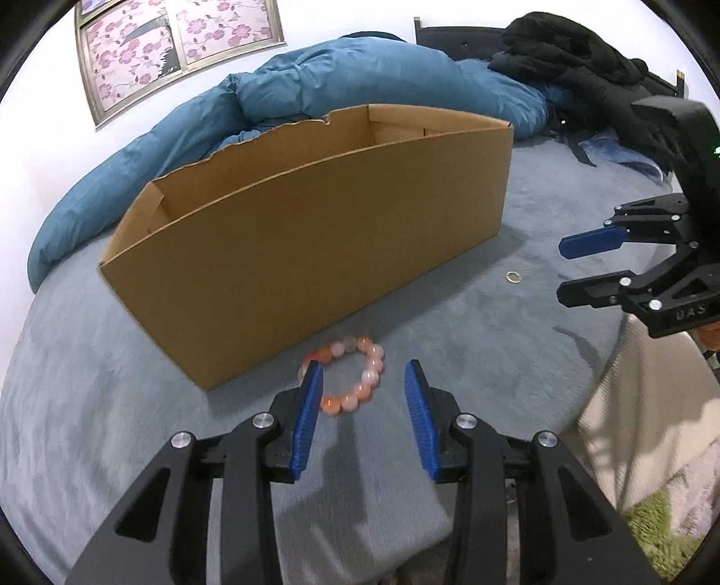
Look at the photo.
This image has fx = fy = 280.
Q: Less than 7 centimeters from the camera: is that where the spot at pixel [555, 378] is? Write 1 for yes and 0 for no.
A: 0
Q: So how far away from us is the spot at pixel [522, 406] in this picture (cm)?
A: The estimated depth of the spot at pixel [522, 406] from the camera is 13.0 centimeters.
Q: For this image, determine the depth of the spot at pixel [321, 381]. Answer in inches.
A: The distance from the camera to the spot at pixel [321, 381] is 4.4 inches.
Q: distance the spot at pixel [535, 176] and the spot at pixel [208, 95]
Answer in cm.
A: As the crow flies, the spot at pixel [535, 176] to the spot at pixel [208, 95] is 72.8 centimeters.
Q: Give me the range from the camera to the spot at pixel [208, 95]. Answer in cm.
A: The spot at pixel [208, 95] appears at a camera distance of 45.2 centimeters.
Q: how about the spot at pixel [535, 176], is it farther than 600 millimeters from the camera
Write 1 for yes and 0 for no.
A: 0
